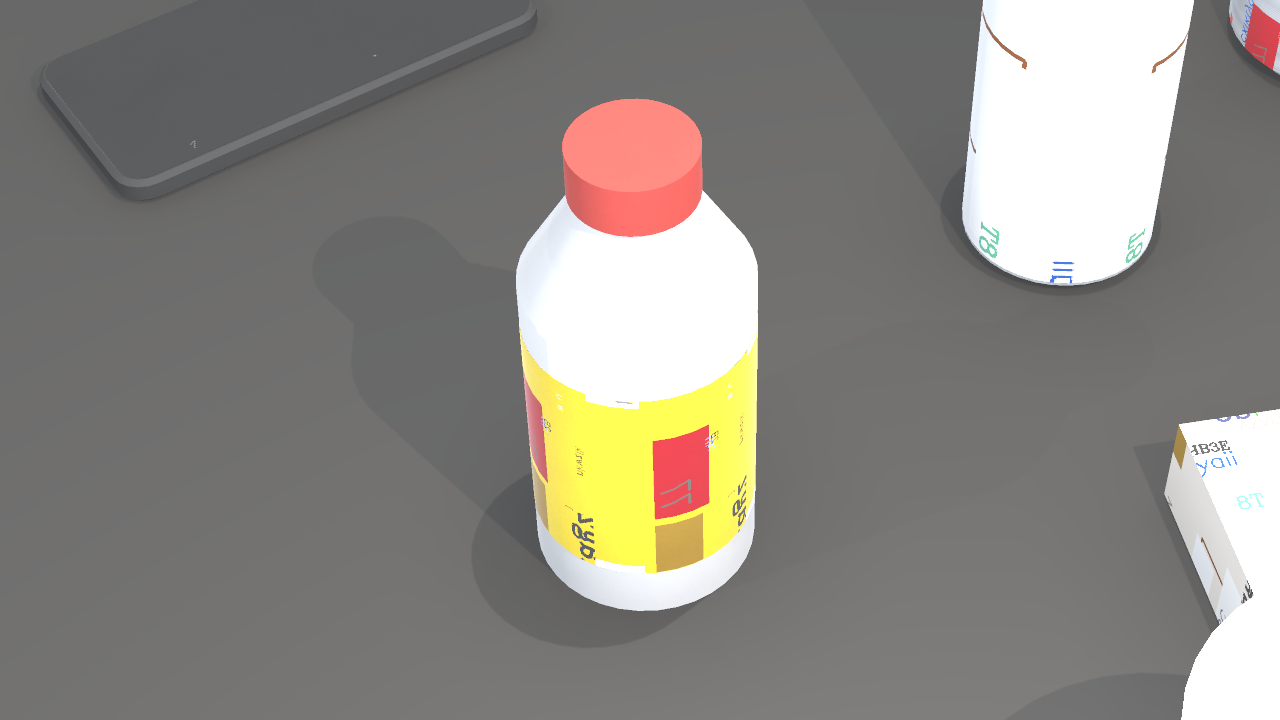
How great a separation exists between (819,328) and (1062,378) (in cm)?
6.7

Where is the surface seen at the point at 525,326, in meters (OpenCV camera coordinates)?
(-0.026, -0.008, 0.539)

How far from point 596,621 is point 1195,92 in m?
0.262

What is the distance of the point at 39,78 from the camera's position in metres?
0.723

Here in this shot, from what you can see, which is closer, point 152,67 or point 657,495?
point 657,495

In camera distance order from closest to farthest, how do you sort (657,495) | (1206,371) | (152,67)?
(657,495) → (1206,371) → (152,67)

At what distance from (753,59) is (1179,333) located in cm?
16.3

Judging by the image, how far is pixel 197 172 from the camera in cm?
69.6

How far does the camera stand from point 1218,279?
0.661 m

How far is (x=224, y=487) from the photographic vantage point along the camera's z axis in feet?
2.030

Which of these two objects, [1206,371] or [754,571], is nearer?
[754,571]

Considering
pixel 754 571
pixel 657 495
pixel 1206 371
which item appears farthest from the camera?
pixel 1206 371

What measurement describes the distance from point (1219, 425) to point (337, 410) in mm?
228

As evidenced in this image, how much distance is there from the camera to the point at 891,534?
1.977 ft

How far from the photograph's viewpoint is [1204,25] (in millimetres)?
737

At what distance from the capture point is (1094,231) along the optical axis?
2.103 feet

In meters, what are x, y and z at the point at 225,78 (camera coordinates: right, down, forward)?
(-0.124, -0.084, 0.718)

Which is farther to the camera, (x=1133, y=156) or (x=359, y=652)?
(x=1133, y=156)

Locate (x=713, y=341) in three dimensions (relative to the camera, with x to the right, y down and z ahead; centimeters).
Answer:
(1.6, -0.4, 52.7)

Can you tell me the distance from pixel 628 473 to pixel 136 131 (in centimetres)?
23.0

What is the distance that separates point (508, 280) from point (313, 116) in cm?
8.8

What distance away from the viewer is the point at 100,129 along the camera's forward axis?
70.4 centimetres

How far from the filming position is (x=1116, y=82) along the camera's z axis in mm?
603
